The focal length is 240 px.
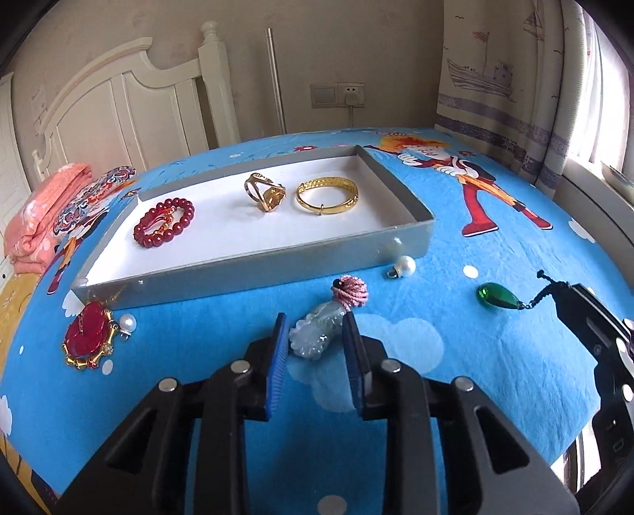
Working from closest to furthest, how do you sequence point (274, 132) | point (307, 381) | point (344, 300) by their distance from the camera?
point (307, 381) < point (344, 300) < point (274, 132)

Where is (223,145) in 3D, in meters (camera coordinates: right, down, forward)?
(-0.317, -0.397, 0.729)

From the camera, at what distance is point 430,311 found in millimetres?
133

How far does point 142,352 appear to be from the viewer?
0.123m

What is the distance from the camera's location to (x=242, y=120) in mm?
723

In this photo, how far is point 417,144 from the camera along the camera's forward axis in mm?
382

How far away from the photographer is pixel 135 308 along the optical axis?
0.151 meters

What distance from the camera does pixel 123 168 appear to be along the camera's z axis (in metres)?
0.600

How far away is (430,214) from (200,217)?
0.215 meters

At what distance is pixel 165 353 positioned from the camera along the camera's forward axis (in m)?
0.124

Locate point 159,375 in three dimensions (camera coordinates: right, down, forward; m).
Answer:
(-0.093, 0.068, 0.112)

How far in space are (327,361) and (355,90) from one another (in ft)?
2.677

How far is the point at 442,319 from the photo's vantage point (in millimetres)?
128

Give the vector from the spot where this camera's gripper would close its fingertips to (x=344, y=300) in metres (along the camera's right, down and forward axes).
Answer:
(0.016, -0.013, 0.003)

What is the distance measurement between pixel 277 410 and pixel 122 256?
222mm

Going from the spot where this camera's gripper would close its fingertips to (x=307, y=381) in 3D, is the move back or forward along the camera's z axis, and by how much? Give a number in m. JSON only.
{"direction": "back", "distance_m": 0.020}

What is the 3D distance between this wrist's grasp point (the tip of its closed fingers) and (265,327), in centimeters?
3.0

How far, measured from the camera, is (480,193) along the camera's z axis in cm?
23.8

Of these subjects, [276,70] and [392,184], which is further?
[276,70]

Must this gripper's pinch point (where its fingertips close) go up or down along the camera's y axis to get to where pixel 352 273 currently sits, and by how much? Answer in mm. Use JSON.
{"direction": "up", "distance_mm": 26}

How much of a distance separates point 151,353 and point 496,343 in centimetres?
21.3

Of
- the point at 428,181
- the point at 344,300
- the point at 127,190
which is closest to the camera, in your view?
the point at 344,300

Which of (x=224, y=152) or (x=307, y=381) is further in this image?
(x=224, y=152)

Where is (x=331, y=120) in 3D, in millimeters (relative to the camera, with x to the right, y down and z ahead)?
(51, -473, 724)

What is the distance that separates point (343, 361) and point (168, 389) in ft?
0.276

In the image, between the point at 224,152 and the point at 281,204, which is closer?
the point at 281,204

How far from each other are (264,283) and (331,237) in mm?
67
